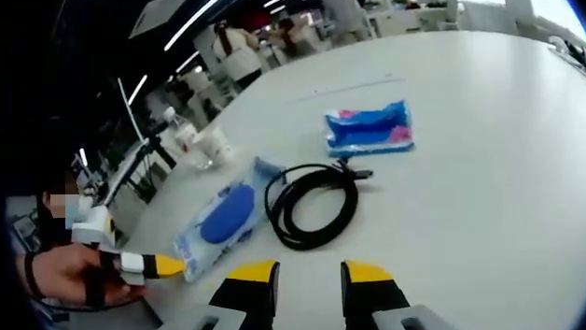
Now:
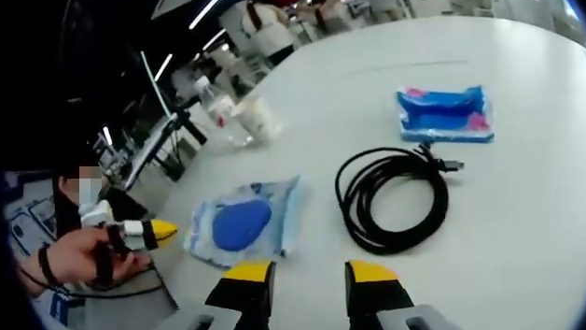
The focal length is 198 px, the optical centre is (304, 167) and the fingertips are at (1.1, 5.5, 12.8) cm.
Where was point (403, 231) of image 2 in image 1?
[316, 230]
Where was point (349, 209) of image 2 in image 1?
[278, 216]
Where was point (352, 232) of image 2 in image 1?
[278, 234]
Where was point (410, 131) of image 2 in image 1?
[334, 148]
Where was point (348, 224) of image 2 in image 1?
[275, 228]
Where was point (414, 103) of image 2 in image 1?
[340, 123]
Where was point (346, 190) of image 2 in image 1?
[274, 201]
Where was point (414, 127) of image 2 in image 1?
[340, 144]
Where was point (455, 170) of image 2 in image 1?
[365, 178]
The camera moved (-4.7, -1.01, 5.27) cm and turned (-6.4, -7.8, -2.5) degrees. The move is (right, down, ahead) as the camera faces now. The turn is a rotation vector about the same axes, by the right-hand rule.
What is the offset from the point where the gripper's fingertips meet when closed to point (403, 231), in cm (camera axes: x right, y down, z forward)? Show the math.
Match in image 1: (316, 230)
Lens distortion: too large to triangulate
Estimated depth ≈ 14.7 cm
Right of the camera ≈ 8.4 cm
Down from the camera ≈ 5.4 cm
Offset = (right, down, depth) - fingertips = (8.4, 5.4, 14.7) - (1.1, 5.5, 12.8) = (7.3, -0.1, 1.9) cm
Would closing now pinch that exact spot? no
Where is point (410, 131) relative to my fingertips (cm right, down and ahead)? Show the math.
Match in image 1: (334, 148)
Lens distortion: too large to triangulate
Estimated depth ≈ 21.3 cm
Right of the camera ≈ 12.8 cm
Down from the camera ≈ -4.4 cm
Offset = (right, down, depth) - fingertips = (12.8, -4.4, 21.3) - (1.1, 5.5, 12.8) = (11.7, -9.9, 8.5) cm
Would closing now pinch that exact spot? no
